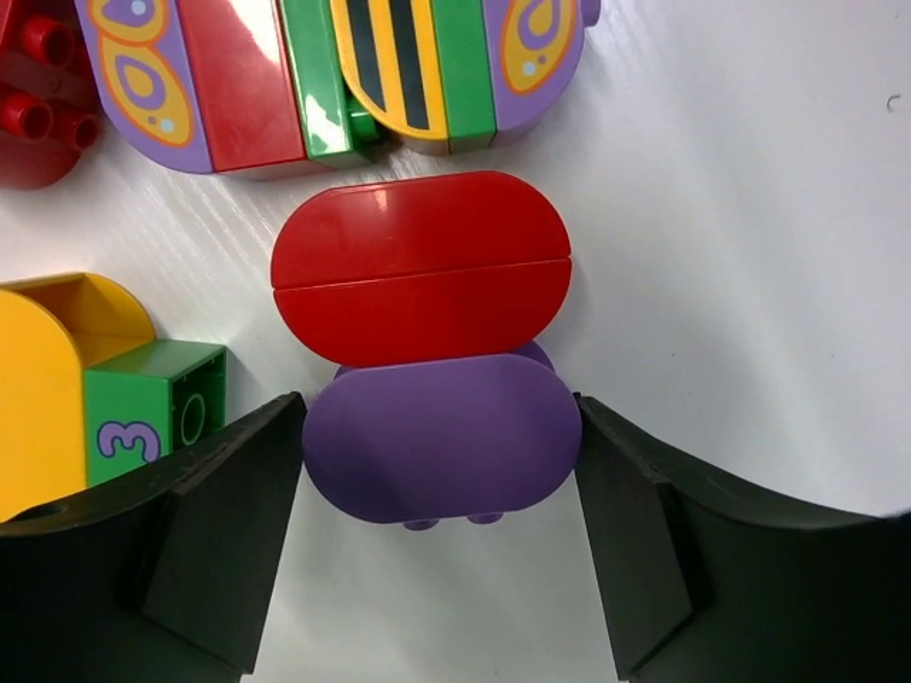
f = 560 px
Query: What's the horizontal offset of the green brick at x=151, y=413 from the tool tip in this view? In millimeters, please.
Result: 63 mm left
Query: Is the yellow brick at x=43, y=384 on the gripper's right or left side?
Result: left
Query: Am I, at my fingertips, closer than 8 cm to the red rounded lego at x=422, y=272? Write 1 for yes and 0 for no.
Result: 1
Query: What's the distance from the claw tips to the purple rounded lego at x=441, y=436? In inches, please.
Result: 1.2 in
